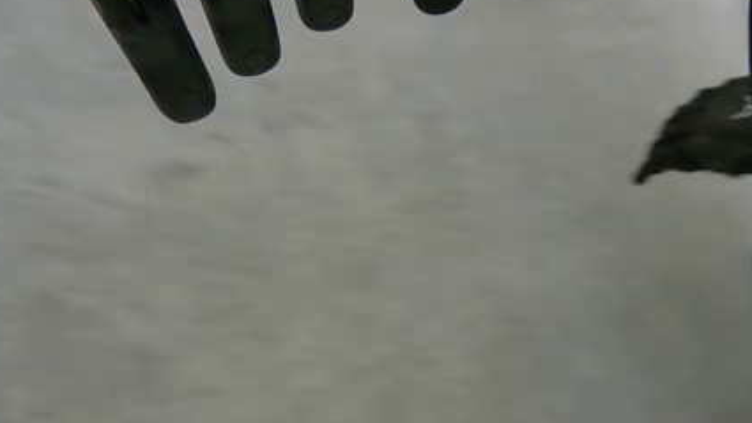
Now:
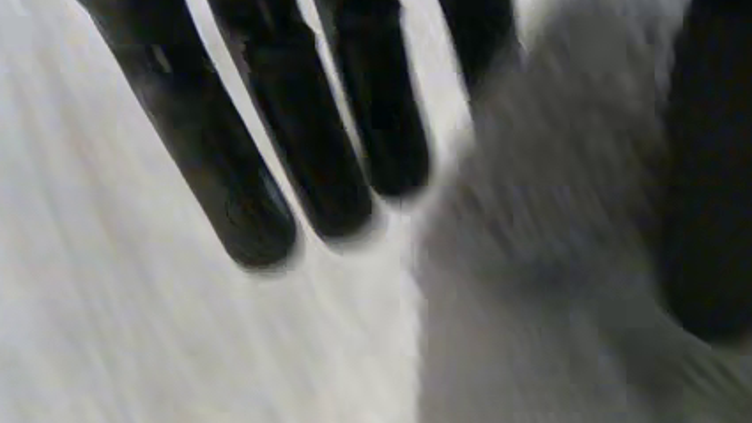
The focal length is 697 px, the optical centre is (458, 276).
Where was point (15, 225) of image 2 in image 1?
out of view
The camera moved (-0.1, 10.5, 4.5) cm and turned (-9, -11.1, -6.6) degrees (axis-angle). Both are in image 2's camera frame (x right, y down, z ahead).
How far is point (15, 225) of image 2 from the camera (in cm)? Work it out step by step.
In image 1: out of view, so can't triangulate
Depth ≈ 50.4 cm
